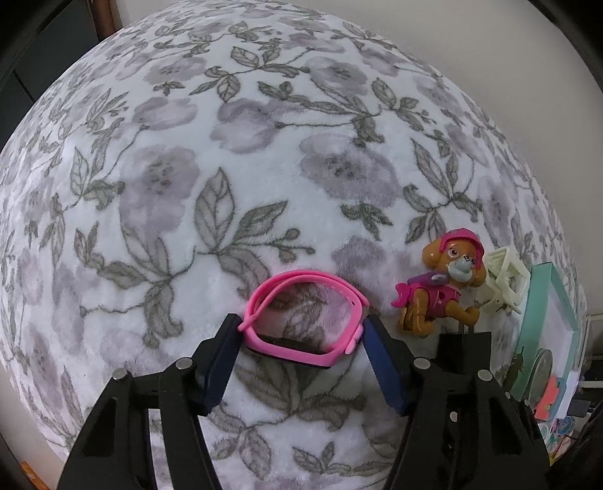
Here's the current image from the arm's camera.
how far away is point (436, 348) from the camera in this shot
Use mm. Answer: 135 millimetres.
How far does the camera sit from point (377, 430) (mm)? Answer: 118 millimetres.
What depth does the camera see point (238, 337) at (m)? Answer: 0.107 metres.
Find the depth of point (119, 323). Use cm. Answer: 10.8 centimetres.
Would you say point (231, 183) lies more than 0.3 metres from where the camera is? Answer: Nope.
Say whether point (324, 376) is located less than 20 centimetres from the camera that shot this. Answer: Yep.
